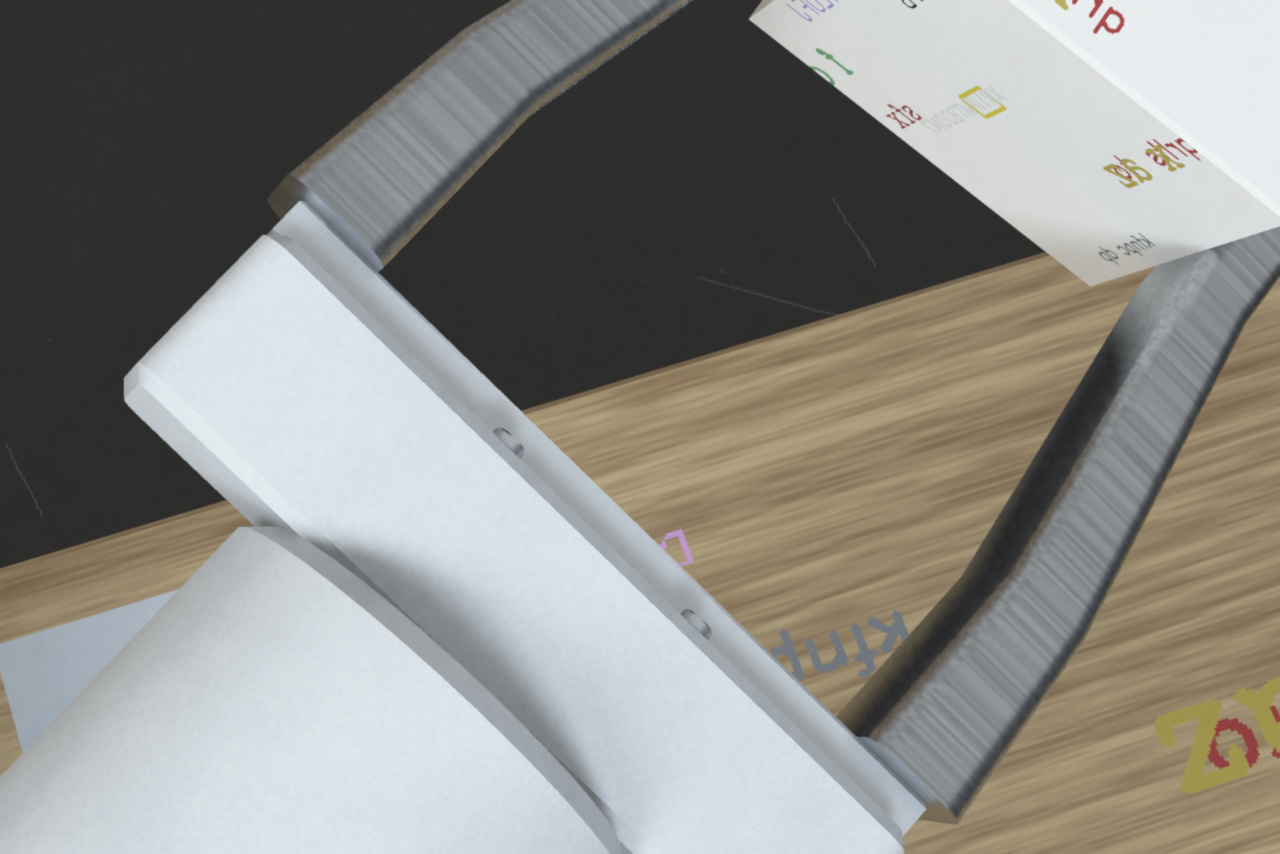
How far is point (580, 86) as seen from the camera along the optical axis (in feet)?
4.64

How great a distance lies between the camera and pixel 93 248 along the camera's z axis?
4.520 ft

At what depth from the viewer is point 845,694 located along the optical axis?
65.2 cm

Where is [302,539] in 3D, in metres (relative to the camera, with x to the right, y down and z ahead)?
(-0.042, 0.014, 0.401)

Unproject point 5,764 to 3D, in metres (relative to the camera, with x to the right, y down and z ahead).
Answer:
(-0.128, 0.068, 0.644)

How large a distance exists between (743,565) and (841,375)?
4.9 cm

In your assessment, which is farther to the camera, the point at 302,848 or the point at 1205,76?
the point at 1205,76

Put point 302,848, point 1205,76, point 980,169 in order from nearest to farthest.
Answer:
point 302,848, point 1205,76, point 980,169

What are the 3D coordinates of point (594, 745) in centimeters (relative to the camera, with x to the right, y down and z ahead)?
(-0.6, 4.0, 40.6)

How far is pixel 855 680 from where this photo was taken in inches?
25.74

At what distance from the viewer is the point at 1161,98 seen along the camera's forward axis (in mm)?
410

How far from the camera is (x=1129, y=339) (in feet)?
1.45

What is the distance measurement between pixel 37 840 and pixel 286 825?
31 mm

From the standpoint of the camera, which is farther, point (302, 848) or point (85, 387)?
point (85, 387)

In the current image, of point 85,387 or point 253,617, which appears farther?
point 85,387

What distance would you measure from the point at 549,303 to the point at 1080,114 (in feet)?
3.12

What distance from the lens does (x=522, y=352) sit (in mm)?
1360

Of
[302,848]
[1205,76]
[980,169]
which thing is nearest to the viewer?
[302,848]

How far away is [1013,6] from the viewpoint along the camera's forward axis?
407mm

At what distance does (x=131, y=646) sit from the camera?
1.326ft

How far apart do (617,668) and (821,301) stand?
97.2cm

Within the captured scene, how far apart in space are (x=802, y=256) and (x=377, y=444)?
38.86 inches

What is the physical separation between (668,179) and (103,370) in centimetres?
25.8
